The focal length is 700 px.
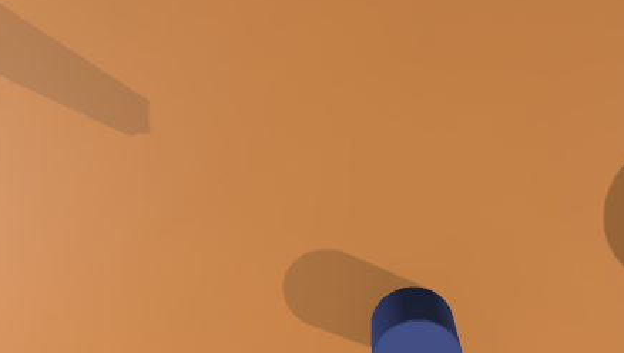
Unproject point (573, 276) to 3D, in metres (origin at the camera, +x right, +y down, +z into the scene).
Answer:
(0.087, 0.034, 0.227)

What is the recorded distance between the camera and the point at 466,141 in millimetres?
214

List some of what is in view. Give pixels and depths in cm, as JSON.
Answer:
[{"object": "cylinder", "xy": [415, 343], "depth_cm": 21.3}]

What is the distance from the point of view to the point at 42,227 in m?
0.232

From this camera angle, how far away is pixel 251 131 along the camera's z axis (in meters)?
0.218

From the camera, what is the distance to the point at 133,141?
0.221 metres

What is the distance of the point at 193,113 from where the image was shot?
21.7cm

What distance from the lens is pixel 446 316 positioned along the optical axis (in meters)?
0.220

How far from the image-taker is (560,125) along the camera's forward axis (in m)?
0.211

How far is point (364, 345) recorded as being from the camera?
0.786 ft
